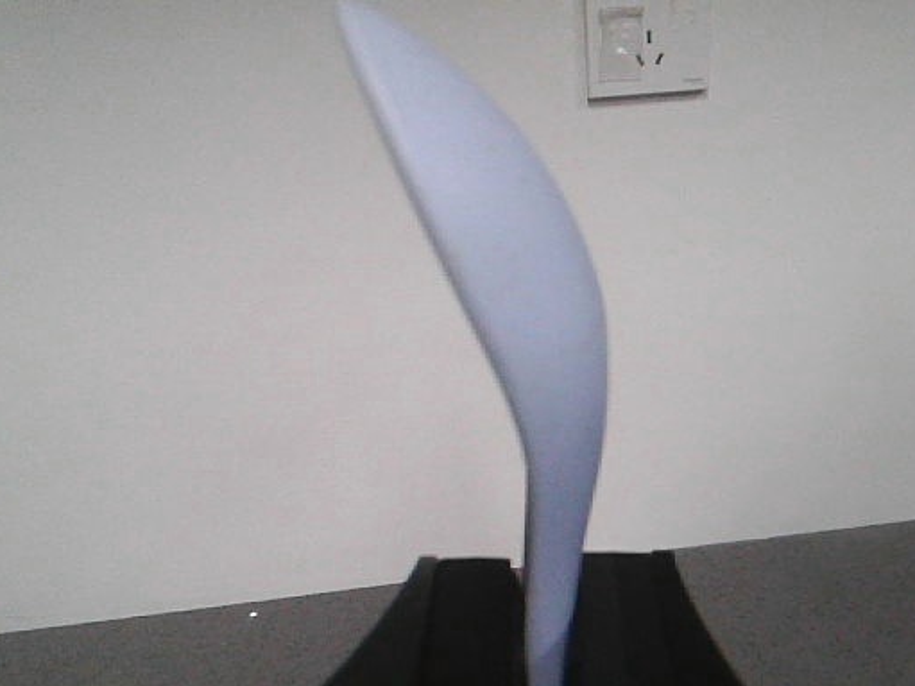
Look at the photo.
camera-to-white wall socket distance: 0.604m.
